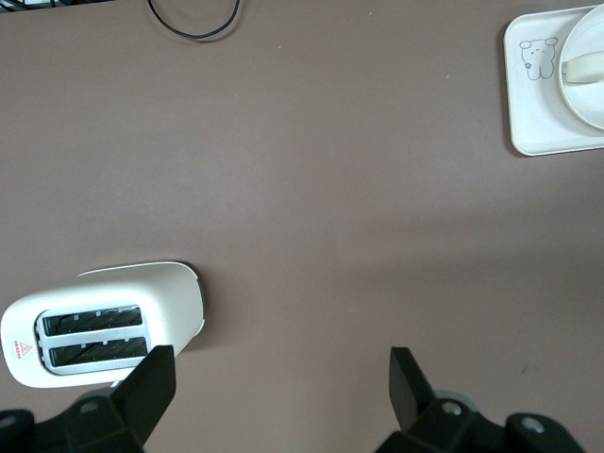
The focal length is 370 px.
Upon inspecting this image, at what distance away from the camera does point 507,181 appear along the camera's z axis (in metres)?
0.601

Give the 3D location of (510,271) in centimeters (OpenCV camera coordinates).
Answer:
(34.6, 6.9, 61.3)

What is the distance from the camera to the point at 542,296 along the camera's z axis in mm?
616

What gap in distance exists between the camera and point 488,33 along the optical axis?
58.4 centimetres

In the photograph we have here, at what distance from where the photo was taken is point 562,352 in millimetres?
623

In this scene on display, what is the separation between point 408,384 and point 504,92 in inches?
24.26

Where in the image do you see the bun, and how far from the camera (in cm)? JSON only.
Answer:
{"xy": [585, 68], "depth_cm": 57.6}

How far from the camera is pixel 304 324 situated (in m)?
0.624

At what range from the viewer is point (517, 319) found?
0.620 m

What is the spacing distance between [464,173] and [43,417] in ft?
2.759

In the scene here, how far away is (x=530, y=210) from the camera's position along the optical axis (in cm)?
60.4

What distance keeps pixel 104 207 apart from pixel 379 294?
19.18 inches

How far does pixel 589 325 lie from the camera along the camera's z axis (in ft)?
2.030

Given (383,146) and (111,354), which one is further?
(383,146)

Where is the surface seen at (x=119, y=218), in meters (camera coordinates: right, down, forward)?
(-0.312, -0.020, 0.613)

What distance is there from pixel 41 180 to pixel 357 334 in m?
0.592

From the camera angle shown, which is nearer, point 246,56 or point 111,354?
point 111,354

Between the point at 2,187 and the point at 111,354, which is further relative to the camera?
the point at 2,187
